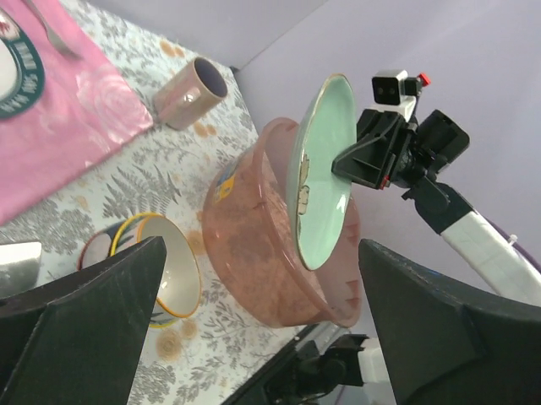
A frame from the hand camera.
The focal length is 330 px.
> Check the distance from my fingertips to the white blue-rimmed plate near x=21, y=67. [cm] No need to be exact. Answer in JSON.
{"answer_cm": 45}
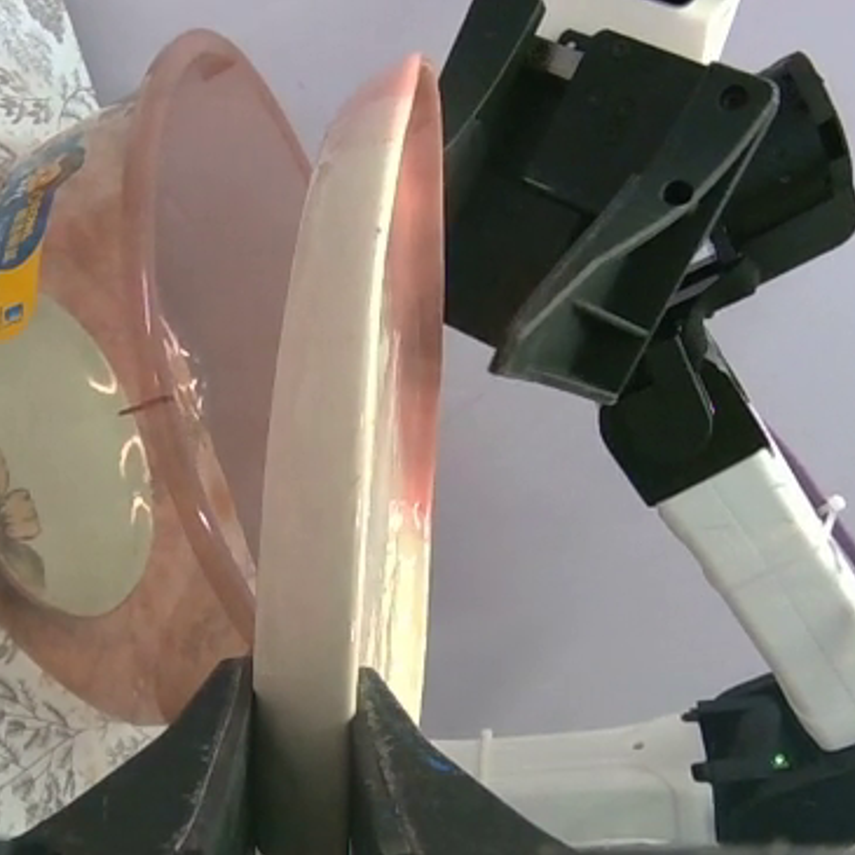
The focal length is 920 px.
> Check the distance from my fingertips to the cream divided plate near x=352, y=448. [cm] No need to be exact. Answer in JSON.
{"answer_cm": 5}
